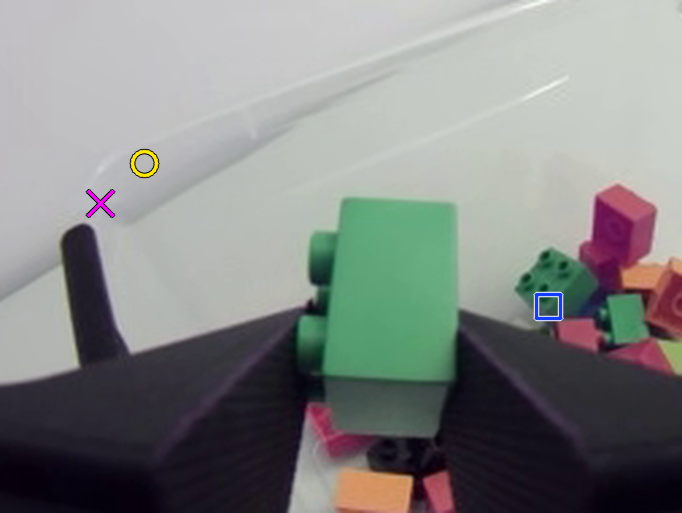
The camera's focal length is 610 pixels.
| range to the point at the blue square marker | 29.7 centimetres |
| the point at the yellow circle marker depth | 44.8 centimetres |
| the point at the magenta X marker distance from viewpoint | 44.2 centimetres |
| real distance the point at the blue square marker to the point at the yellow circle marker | 31.1 centimetres |
